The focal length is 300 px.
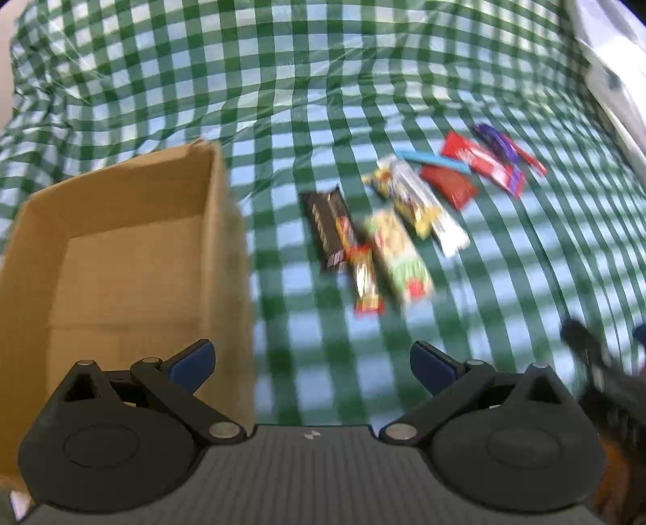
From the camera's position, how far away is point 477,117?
1.432 ft

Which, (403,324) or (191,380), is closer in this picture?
(191,380)

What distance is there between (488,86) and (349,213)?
46.7 centimetres

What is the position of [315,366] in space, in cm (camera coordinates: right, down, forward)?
(0.1, 9.3, 28.1)

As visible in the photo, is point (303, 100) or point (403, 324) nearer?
point (403, 324)

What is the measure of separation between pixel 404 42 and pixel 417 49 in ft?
0.099

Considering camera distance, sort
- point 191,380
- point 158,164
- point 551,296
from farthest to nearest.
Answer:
point 551,296 > point 158,164 > point 191,380

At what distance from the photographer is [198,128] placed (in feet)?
1.446

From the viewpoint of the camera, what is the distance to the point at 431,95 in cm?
45.8

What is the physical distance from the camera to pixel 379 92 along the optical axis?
45.2 centimetres

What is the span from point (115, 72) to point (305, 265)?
1.651 ft

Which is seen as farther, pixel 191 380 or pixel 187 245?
pixel 187 245

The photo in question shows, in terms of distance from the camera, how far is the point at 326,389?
0.270 metres

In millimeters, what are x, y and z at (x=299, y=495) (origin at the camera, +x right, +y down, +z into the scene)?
(-3, 39, 41)

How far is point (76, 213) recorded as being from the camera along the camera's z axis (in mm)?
300

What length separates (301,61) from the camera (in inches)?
16.96

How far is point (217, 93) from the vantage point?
1.465 ft

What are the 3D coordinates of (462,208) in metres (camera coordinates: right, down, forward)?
(0.197, -0.082, 0.359)

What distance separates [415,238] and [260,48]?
1.346 ft

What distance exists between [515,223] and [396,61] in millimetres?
356

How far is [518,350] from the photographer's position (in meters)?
0.269

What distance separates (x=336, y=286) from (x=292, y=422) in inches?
5.80

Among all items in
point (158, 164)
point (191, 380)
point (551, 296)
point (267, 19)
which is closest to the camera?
point (191, 380)
